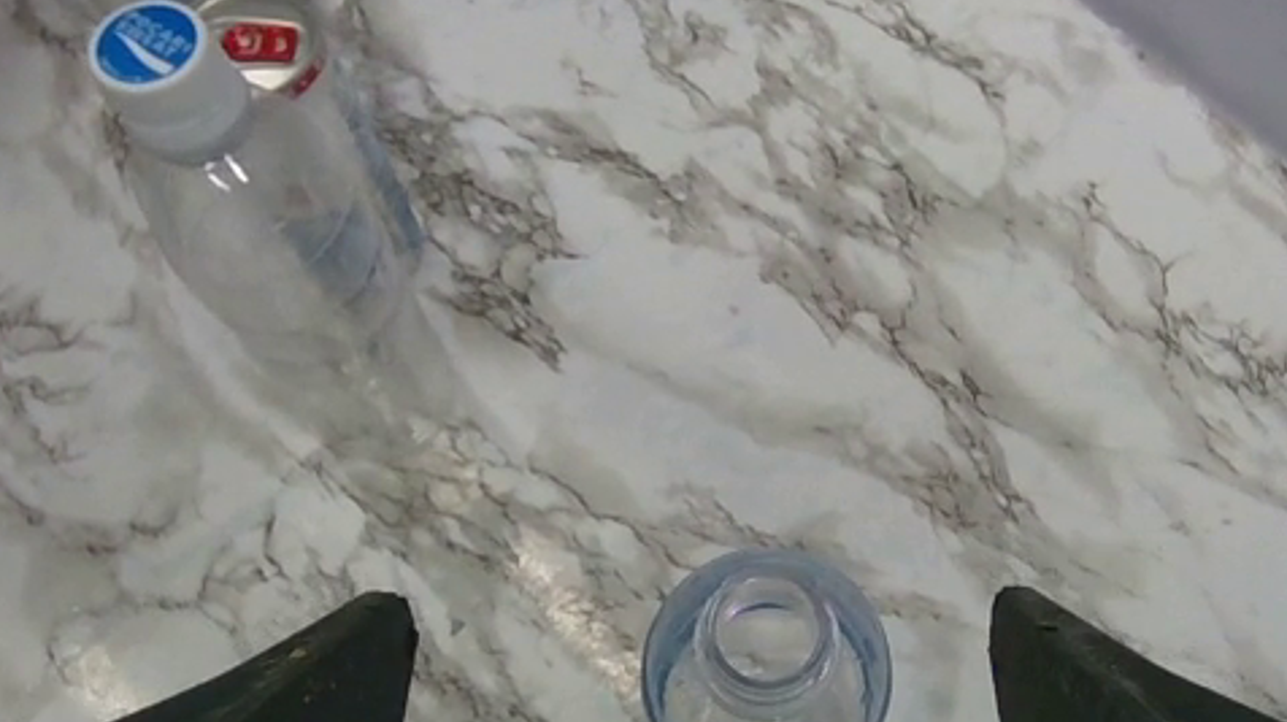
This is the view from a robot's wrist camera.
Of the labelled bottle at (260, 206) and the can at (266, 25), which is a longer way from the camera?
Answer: can
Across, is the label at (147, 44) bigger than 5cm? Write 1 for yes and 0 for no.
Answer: 0
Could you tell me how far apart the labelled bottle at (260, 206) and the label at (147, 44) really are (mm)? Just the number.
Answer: 52
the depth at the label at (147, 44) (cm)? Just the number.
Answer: 25.8
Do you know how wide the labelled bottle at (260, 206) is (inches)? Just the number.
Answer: 2.3
